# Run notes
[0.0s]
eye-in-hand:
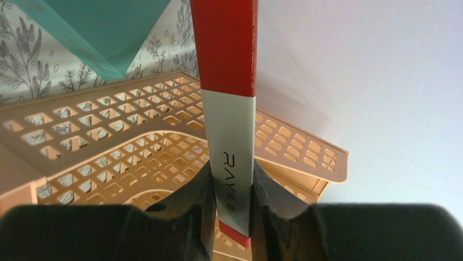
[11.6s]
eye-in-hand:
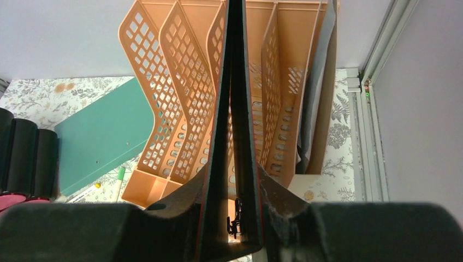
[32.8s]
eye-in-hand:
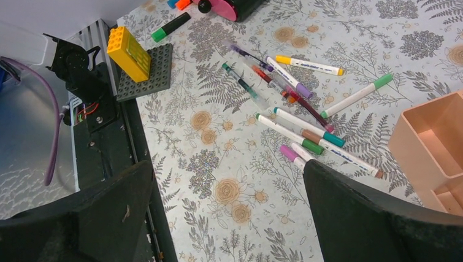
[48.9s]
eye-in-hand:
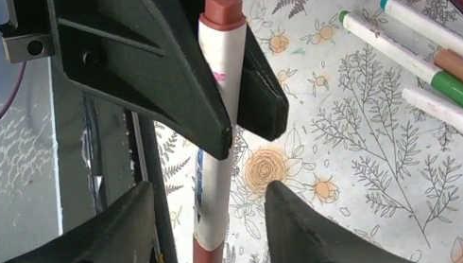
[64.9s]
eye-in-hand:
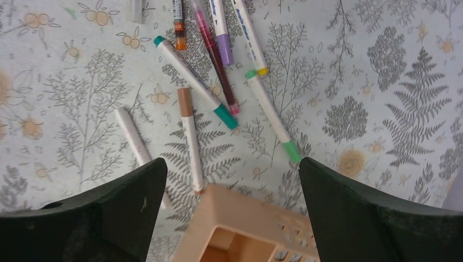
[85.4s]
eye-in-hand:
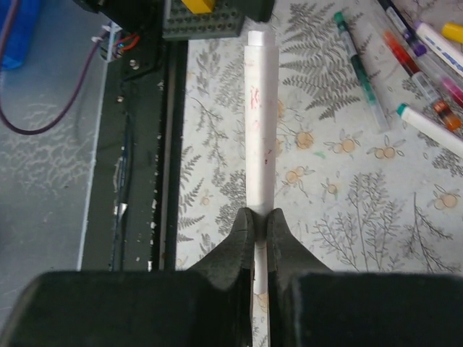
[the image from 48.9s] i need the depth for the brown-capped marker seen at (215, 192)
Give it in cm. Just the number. 13.7
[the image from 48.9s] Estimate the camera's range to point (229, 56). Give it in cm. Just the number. 11.7
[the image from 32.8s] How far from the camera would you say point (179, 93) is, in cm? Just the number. 54.2
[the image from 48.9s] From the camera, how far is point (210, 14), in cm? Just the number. 11.4
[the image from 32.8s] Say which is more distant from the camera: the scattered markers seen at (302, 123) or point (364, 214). scattered markers seen at (302, 123)
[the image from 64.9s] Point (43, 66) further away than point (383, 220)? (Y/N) Y
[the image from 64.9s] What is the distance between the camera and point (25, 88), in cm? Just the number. 23.0
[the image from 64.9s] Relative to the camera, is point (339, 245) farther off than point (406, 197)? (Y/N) N
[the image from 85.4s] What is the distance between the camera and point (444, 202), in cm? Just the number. 22.7
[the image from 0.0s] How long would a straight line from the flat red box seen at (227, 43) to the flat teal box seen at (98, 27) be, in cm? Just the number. 18.6
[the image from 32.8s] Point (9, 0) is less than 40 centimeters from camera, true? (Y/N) N
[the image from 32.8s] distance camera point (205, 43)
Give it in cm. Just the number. 58.7
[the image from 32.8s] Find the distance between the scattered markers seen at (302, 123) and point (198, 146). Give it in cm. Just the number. 18.2
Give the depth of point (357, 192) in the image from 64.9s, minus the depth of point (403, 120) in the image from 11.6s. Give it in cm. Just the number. -34.2
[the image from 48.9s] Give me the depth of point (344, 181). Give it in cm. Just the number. 31.2
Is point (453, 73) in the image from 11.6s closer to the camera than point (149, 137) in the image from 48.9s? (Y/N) Y
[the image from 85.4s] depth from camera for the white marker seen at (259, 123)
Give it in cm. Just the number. 12.2
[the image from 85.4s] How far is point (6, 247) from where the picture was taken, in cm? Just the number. 53.5
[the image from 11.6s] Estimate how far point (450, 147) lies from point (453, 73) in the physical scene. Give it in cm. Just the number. 9.6
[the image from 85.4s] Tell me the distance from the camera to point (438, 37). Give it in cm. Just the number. 25.4
